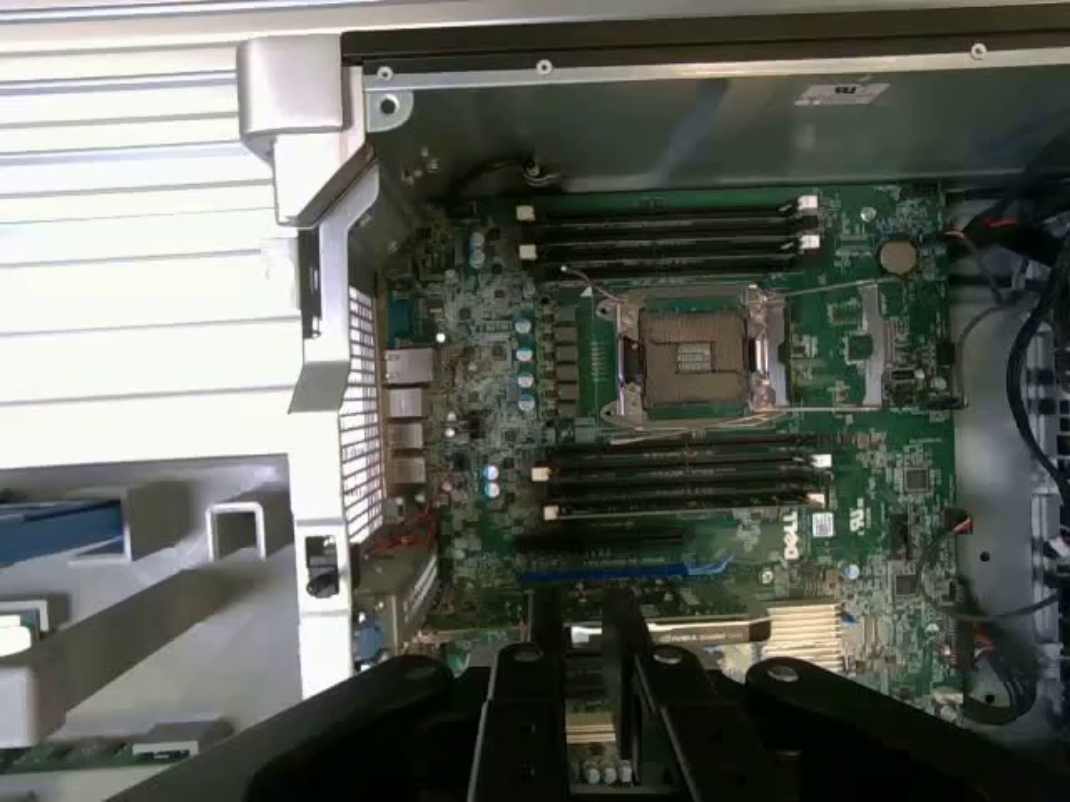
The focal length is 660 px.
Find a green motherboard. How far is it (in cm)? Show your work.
Location: (555, 304)
Edge pixels: (423, 462), (952, 450)
Size in pixels = sqrt((952 - 423)^2 + (462 - 450)^2) = 529 px
Actual size: about 29.0 cm
Depth = focal length * actual size / size in pixels = 660 * 29.0 / 529 = 36.2 cm
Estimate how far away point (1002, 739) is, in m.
0.366
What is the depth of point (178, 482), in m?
0.376
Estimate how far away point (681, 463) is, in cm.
35.2
